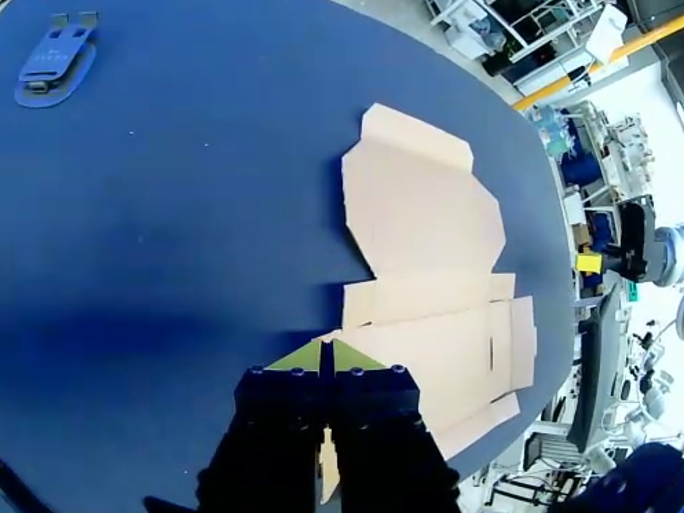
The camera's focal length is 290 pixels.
Q: The box at pixel column 431, row 256 and the surface at column 204, row 242: which of them is farther from the lens?
A: the box at pixel column 431, row 256
Q: Find the real distance, not the image one, between the surface at column 467, row 308 and the box at pixel column 431, row 256. A rough figure will do.
A: 84 mm
Q: What depth does the camera see the surface at column 493, row 422 at? A rough figure will do.
A: 300 mm
Q: I want to know how far the surface at column 414, row 51 is from the camera. A rough figure will do.
A: 366 mm
Q: I'm checking: the surface at column 97, row 101 further than 300 mm from the camera?
A: no
